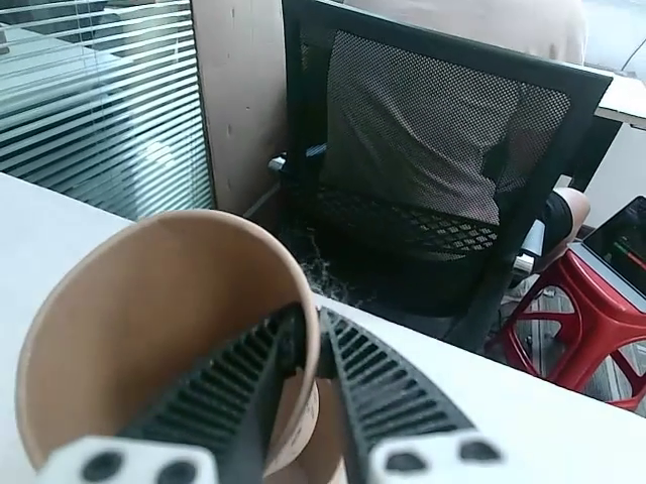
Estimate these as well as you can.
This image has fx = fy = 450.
**Question:** Which is more close to camera, the point at 54,470 or the point at 425,91?
**Answer:** The point at 54,470

**Question:** Say which is more distant from the camera: the point at 378,85 or the point at 289,328.
**Answer:** The point at 378,85

**Question:** Going by depth from the camera, is the point at 234,59 the nearer one relative to the point at 491,345? (yes/no)
**Answer:** Yes

**Question:** Is the separation between the point at 439,88 and the camera under 42 inches? (yes/no)
**Answer:** Yes

**Question:** Please compute the straight-line distance between the point at 54,470 and the point at 491,345. Use inches.
**Answer:** 59.1 inches

